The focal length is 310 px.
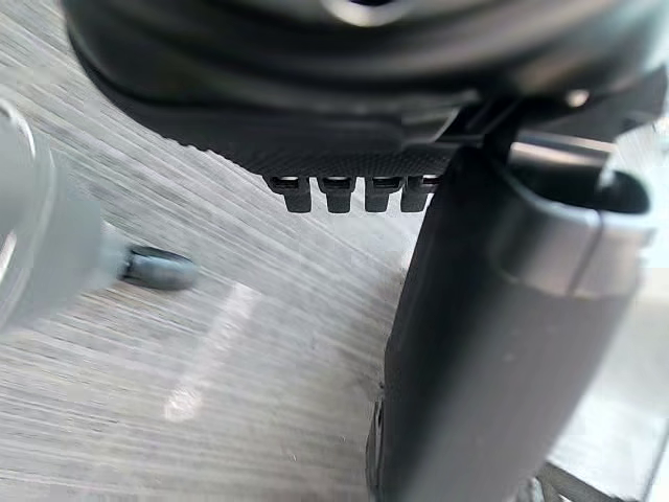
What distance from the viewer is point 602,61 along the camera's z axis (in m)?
0.040

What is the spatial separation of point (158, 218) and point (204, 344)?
256mm

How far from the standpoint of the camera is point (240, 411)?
669 millimetres

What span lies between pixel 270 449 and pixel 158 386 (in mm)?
295

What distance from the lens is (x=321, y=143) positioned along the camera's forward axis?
0.060m

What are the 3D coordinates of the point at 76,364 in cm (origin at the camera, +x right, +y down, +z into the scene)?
(-45.9, 16.7, 51.4)

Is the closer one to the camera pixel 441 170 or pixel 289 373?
pixel 441 170

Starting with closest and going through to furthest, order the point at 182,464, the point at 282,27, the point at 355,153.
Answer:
the point at 282,27
the point at 355,153
the point at 182,464

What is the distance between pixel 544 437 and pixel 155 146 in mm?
660

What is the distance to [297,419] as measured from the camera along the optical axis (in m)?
0.743

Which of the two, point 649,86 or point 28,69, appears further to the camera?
point 28,69

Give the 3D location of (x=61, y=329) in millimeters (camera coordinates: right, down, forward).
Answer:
(-472, 106, 499)

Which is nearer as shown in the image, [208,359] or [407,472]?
[407,472]

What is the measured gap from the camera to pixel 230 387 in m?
0.653

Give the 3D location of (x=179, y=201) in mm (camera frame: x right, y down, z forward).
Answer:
(-314, -117, 569)

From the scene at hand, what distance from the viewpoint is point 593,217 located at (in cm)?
4.4

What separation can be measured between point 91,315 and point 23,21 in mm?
465

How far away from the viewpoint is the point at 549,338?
0.169ft

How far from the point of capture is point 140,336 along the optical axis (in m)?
0.558

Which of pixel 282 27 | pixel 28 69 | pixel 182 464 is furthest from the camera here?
pixel 182 464

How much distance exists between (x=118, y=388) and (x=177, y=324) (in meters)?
0.142

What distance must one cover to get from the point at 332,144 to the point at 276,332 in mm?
675

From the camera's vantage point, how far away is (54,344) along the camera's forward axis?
496 millimetres
